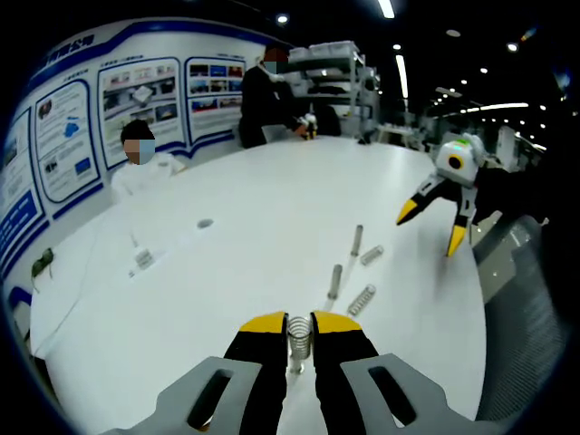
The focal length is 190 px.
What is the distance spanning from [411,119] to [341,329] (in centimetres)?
596.4

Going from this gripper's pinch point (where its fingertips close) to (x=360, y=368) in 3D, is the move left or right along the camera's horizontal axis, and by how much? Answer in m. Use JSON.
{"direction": "right", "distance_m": 0.019}

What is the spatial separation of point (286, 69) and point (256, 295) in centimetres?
319.8

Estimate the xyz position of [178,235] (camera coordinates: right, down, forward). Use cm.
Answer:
(-26.2, 2.9, 37.9)

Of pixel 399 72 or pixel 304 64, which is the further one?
pixel 399 72

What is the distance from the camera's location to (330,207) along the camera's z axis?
0.467 m

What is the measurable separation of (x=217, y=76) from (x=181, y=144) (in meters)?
0.971

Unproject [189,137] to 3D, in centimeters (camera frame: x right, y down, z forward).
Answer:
(-117.7, -95.6, 178.1)

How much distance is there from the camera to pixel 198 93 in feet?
5.314

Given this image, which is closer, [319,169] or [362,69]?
[319,169]

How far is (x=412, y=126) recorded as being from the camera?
13.706ft

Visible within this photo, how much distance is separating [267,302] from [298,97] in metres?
2.594

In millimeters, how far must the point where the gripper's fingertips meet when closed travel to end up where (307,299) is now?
142

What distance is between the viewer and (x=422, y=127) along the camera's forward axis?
160.02 inches

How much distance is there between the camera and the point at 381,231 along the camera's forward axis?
0.377m

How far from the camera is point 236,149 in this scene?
2434 mm

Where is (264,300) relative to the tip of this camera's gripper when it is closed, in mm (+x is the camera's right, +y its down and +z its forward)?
(-45, 49, 133)

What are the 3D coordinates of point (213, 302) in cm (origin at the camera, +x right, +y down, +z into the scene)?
(-11.5, 11.4, 24.0)

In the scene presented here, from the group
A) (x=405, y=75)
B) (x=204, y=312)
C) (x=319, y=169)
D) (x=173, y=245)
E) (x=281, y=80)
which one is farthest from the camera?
(x=405, y=75)

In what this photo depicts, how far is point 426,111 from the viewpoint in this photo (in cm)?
378.1

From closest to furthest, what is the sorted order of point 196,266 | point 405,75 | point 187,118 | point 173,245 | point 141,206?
point 196,266 → point 173,245 → point 141,206 → point 187,118 → point 405,75

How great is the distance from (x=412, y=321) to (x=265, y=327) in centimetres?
22.4

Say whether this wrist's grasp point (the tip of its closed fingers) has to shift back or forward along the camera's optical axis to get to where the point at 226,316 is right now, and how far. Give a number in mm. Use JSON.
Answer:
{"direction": "forward", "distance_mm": 106}

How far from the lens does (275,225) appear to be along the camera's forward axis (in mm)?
407

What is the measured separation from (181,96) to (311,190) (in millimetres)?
2003

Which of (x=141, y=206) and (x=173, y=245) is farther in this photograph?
(x=141, y=206)

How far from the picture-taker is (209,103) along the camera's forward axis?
1809mm
